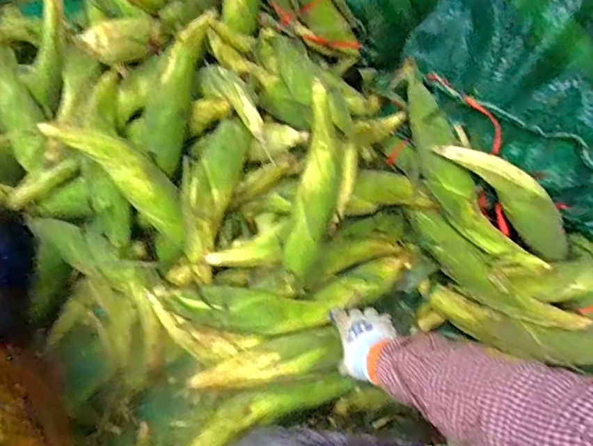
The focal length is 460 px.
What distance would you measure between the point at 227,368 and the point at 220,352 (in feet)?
0.185

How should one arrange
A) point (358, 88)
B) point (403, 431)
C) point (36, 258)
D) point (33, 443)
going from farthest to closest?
point (358, 88) → point (36, 258) → point (403, 431) → point (33, 443)

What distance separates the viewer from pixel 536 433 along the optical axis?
338mm

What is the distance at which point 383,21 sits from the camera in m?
0.876

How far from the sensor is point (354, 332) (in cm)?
68.2

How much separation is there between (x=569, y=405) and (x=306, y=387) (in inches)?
19.51

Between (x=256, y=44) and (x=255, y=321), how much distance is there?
1.772ft

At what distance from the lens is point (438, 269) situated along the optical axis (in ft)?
2.832

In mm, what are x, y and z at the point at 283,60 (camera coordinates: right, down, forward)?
(-24, -305, 869)

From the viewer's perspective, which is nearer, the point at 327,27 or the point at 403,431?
the point at 403,431

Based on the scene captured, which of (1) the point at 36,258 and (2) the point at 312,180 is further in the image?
(1) the point at 36,258

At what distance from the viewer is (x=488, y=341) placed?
31.42 inches

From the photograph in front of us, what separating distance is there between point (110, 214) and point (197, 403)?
36.4 cm

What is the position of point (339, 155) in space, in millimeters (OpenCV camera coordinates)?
(74, -116, 799)

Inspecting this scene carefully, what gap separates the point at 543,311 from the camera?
0.796 metres

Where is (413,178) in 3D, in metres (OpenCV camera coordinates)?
(0.217, -0.084, 0.862)

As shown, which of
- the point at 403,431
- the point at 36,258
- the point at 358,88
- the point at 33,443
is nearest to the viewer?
the point at 33,443

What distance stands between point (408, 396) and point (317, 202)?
34.5 centimetres

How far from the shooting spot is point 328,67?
0.995m

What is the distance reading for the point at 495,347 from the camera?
0.790 metres

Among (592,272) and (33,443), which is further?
(592,272)

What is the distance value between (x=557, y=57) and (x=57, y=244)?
3.167ft

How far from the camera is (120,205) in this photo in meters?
0.819
